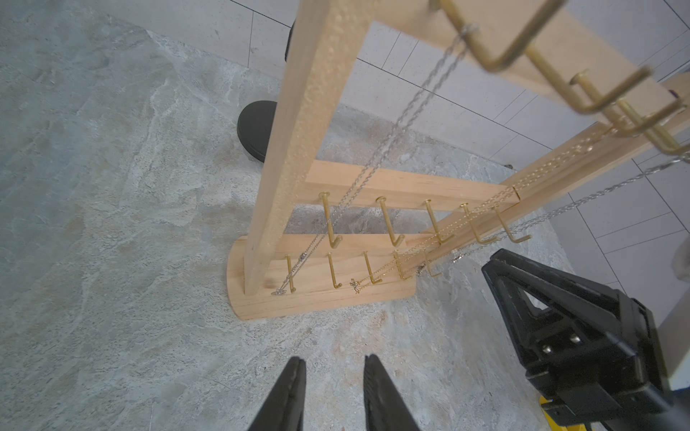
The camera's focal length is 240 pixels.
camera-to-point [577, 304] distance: 17.7 centimeters
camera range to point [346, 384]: 25.6 centimeters
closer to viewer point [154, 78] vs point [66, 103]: point [66, 103]
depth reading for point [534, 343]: 19.6 centimeters
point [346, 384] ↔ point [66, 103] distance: 42.1 centimeters
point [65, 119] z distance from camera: 26.0 centimeters
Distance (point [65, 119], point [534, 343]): 49.9 centimeters
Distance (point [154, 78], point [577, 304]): 50.9 centimeters
